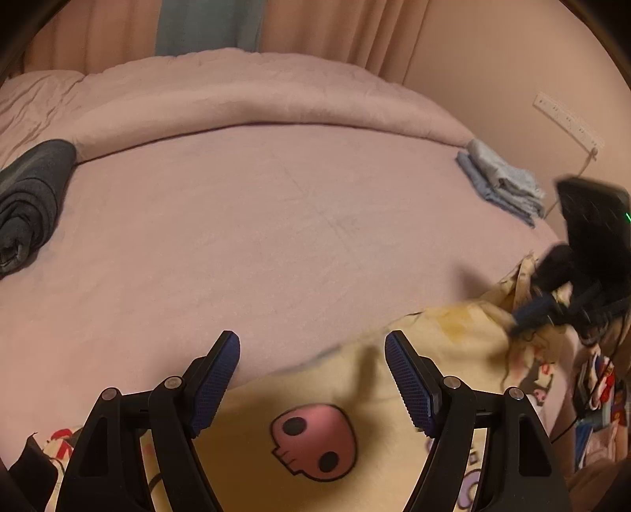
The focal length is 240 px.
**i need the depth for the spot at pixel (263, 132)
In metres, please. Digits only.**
0.373

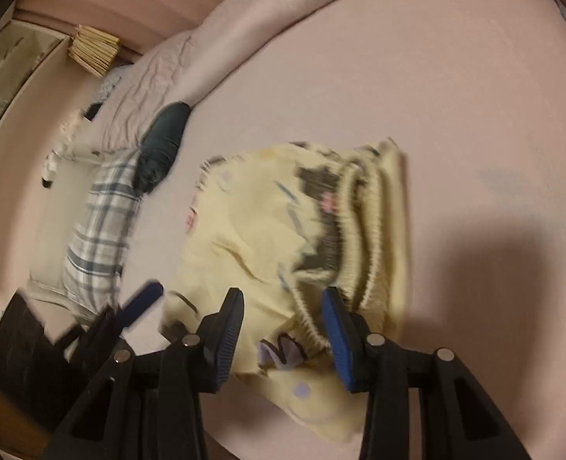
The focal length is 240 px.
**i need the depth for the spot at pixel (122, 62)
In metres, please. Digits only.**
1.074

